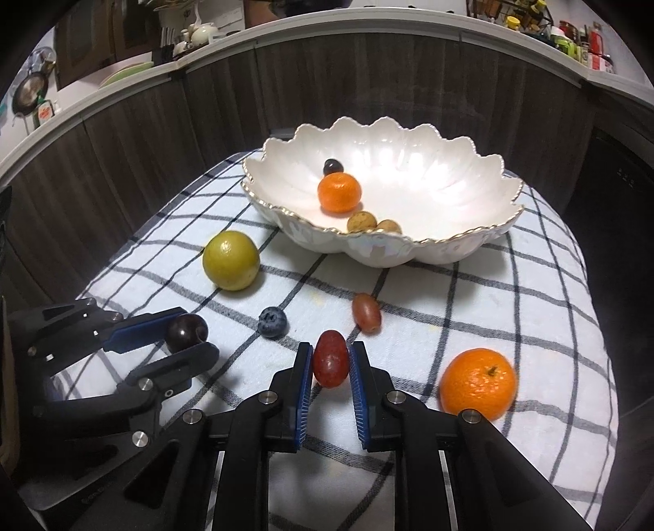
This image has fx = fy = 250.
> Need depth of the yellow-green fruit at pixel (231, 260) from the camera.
Maybe 17.6 centimetres.
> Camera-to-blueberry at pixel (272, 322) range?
I'd estimate 16.5 centimetres.
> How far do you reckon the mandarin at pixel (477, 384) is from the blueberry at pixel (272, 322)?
My estimate is 13.1 centimetres.
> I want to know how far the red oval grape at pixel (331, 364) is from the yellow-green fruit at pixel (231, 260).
About 11.3 centimetres, straight-line.
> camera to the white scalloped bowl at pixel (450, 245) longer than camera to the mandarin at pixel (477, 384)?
yes
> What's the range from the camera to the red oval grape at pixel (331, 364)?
Maybe 10.9 centimetres.
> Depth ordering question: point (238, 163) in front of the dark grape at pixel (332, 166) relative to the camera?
no
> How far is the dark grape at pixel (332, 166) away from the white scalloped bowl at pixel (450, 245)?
Somewhere around 20.7 centimetres.
